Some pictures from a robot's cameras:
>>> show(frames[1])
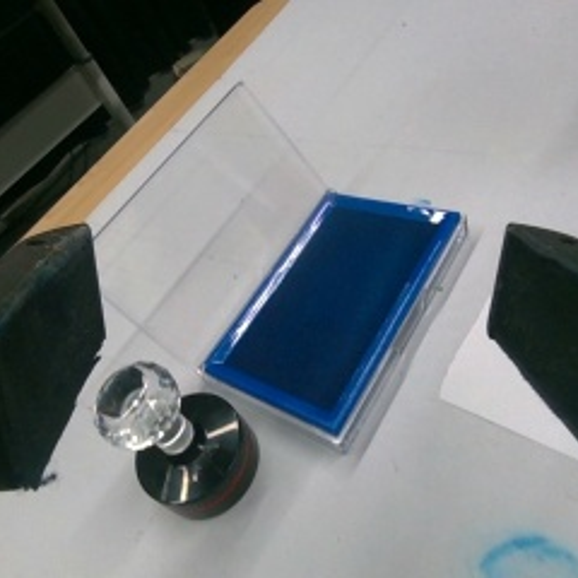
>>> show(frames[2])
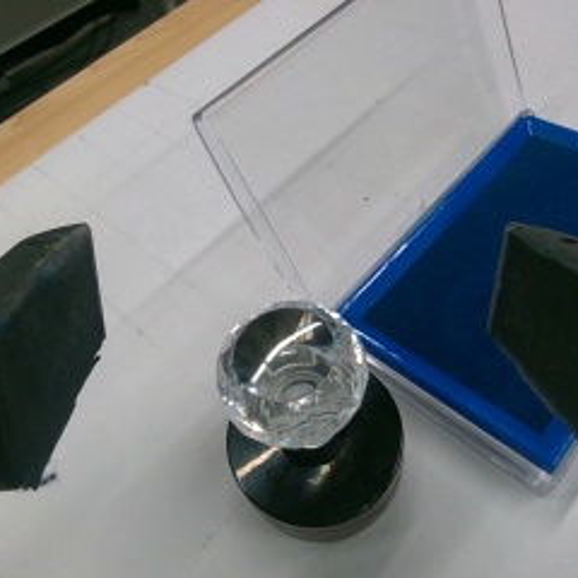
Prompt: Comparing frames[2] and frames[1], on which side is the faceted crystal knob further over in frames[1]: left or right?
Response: left

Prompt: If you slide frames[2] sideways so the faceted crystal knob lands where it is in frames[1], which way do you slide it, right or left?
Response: left

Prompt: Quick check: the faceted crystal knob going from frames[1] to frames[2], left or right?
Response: right

